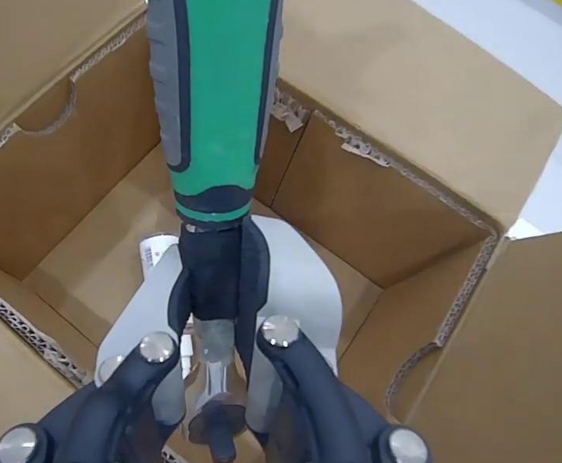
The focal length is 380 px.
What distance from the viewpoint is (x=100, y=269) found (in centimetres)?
34.4

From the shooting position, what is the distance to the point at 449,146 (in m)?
0.265

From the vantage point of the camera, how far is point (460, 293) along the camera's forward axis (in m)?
0.237

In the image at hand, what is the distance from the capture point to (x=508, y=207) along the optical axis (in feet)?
0.850

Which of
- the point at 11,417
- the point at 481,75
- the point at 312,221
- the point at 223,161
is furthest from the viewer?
the point at 312,221

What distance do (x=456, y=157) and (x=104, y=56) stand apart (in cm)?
25.7

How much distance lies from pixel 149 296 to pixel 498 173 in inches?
9.90

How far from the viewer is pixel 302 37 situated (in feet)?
0.886

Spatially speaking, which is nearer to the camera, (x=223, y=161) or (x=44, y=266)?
(x=223, y=161)

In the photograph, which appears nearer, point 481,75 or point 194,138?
point 194,138

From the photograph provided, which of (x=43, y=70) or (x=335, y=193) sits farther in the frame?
(x=335, y=193)

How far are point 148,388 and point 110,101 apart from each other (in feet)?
0.915

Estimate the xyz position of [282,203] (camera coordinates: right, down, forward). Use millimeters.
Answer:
(0, -25, 381)

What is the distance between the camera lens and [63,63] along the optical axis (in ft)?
0.771

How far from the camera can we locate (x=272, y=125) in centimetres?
29.7

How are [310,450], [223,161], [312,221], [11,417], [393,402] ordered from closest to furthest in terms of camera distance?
[310,450] → [223,161] → [11,417] → [393,402] → [312,221]

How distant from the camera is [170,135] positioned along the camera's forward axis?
85mm

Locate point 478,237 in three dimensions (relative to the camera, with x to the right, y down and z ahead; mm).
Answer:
(132, 5, 268)

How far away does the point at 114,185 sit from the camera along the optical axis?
0.370 meters

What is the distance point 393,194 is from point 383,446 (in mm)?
234

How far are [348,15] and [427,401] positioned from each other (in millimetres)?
260

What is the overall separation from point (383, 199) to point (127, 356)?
0.249 meters

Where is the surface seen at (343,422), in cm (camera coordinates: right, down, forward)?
(1.1, 3.4, 6.9)
